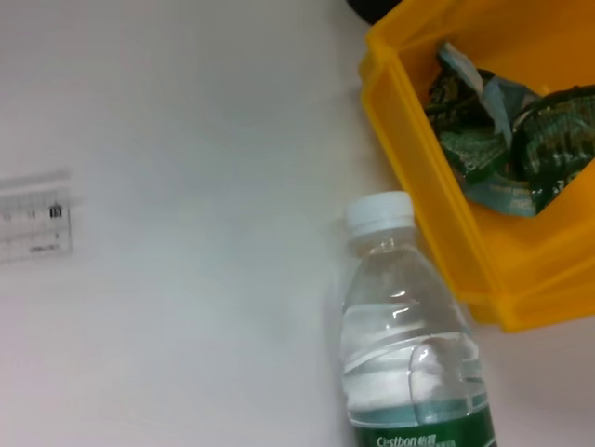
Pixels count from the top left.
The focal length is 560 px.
- the spot at (300,330) camera range: 0.272 m.
- the spot at (265,36) vs the spot at (3,413) farther: The spot at (265,36).
- the spot at (208,207) vs the spot at (469,422) nearer camera: The spot at (469,422).
- estimated depth of the spot at (437,110): 0.275 m.
- depth of the spot at (94,88): 0.273 m.
